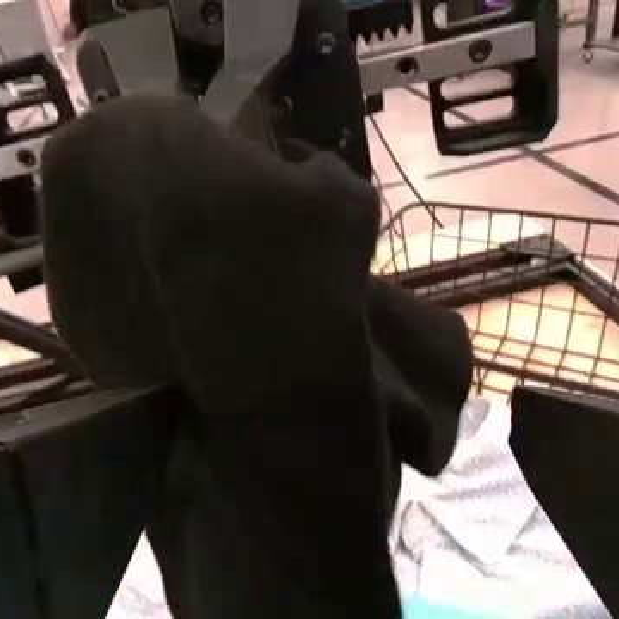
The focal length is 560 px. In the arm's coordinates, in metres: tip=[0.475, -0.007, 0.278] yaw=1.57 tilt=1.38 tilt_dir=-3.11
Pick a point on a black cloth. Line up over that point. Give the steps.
Black cloth: pixel (239, 344)
Where the gripper would land: (348, 407)
Offset right in the image ≈ -0.017 m
Offset up in the image ≈ -0.006 m, after correcting for the viewing angle (in raw pixels, the point is above the landing spot)
Image right, in the arm's axes = (cos(yaw), sin(yaw)) = (cos(1.57), sin(1.57)) = (0.001, 1.000)
Image up, in the arm's axes = (-sin(yaw), cos(yaw)) = (-1.000, 0.001)
Move = offset right · image right + offset up · image up = -0.017 · (0.001, 1.000) + (-0.006) · (-1.000, 0.001) = (0.006, -0.017) m
Target = tip + move = (0.475, -0.007) + (0.006, -0.017) = (0.481, -0.024) m
Distance to move = √(0.006² + (-0.017)²) = 0.018 m
Lined up already (within 0.02 m)? 0.018 < 0.02, so yes
